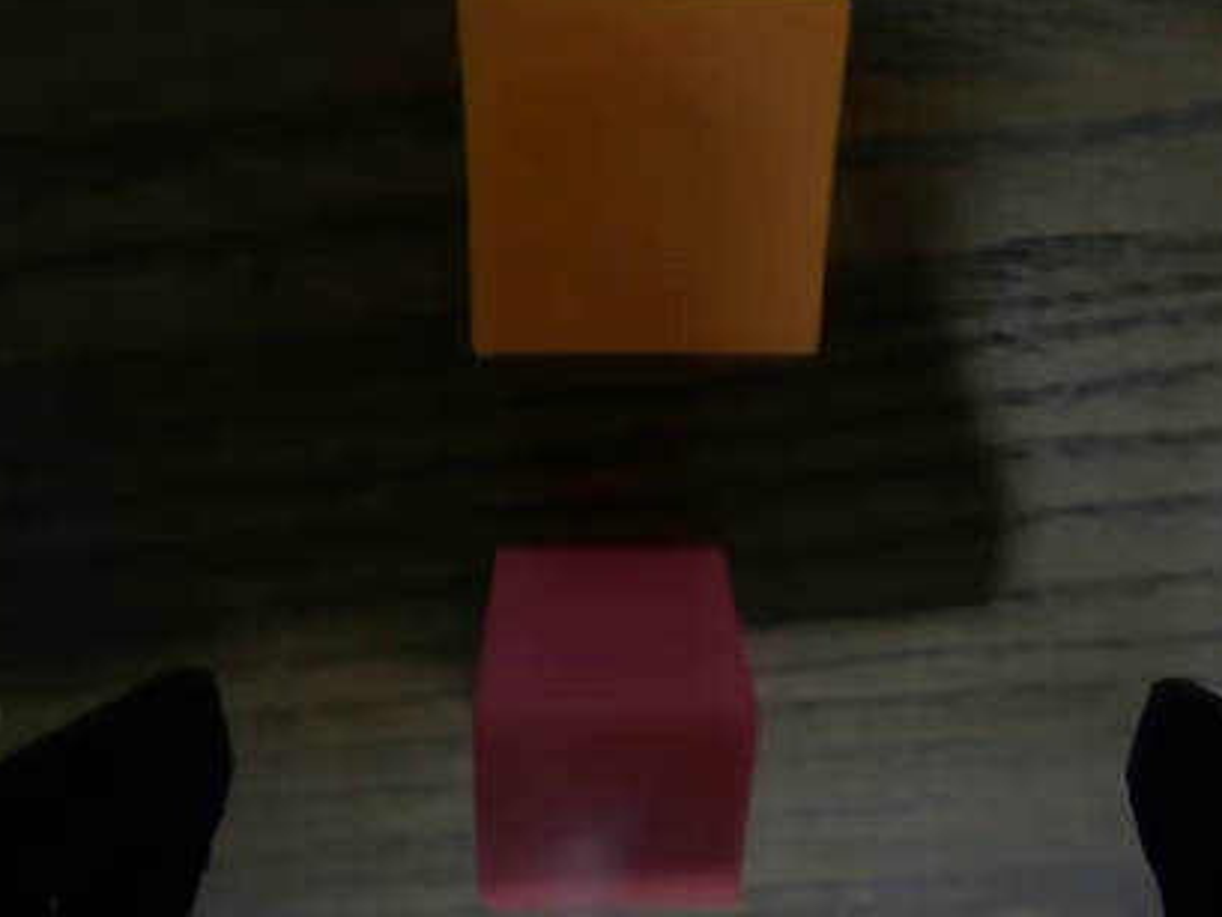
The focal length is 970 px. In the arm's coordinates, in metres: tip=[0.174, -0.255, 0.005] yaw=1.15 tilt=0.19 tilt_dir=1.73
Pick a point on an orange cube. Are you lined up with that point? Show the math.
Orange cube: pixel (649, 165)
Where the gripper would land: (668, 739)
Gap right in the image ≈ -0.002 m
Gap up in the image ≈ 0.058 m
Image right, in the arm's axes = (cos(yaw), sin(yaw)) = (cos(1.15), sin(1.15)) = (0.408, 0.913)
Image up, in the arm's axes = (-sin(yaw), cos(yaw)) = (-0.913, 0.408)
Move = gap right × image right + gap up × image up = -0.002 × (0.408, 0.913) + 0.058 × (-0.913, 0.408) = (-0.054, 0.022) m
Goal = tip + move = (0.174, -0.255) + (-0.054, 0.022) = (0.120, -0.233) m
Distance to move = √((-0.054)² + 0.022²) = 0.058 m
Lined up (within 0.02 m)? 0.058 ≥ 0.02, so no
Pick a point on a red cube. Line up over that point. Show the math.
Red cube: pixel (613, 721)
Where the gripper would land: (668, 739)
Gap right in the image ≈ -0.005 m
Gap up in the image ≈ 0.010 m
Image right, in the arm's axes = (cos(yaw), sin(yaw)) = (cos(1.15), sin(1.15)) = (0.408, 0.913)
Image up, in the arm's axes = (-sin(yaw), cos(yaw)) = (-0.913, 0.408)
Move = gap right × image right + gap up × image up = -0.005 × (0.408, 0.913) + 0.010 × (-0.913, 0.408) = (-0.011, 0.000) m
Goal = tip + move = (0.174, -0.255) + (-0.011, 0.000) = (0.163, -0.255) m
Distance to move = √((-0.011)² + 0.000²) = 0.011 m
Already lined up (within 0.02 m)? 0.011 < 0.02, so yes
